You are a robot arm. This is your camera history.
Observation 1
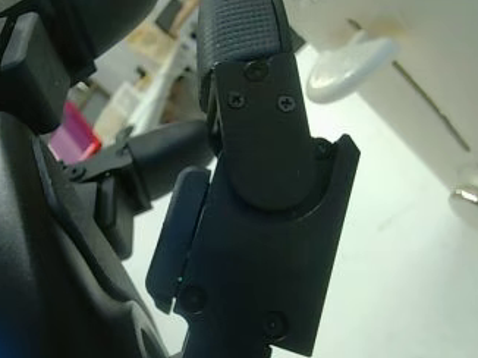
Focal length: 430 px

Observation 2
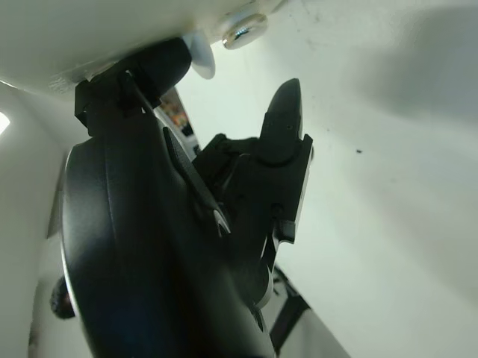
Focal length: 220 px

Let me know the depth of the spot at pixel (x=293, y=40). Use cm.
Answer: 18.0
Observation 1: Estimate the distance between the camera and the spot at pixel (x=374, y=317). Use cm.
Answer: 29.3
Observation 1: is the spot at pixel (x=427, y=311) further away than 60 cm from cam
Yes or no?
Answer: No
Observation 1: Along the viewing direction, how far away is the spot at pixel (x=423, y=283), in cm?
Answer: 28.9
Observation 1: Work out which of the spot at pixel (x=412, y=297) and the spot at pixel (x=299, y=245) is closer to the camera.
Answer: spot at pixel (x=299, y=245)
